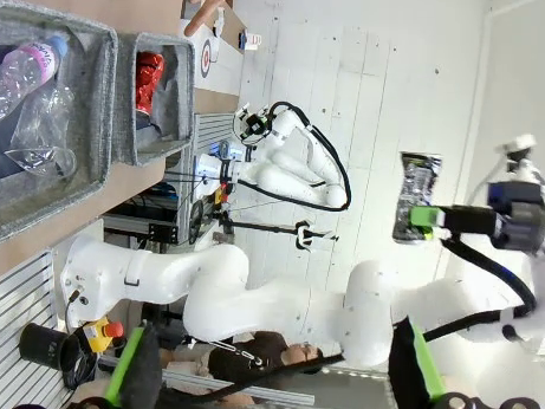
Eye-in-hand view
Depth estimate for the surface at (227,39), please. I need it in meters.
2.296 meters.
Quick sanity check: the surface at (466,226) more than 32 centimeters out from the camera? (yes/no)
Yes.
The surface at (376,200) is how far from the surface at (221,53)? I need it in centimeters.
206.8 centimeters.
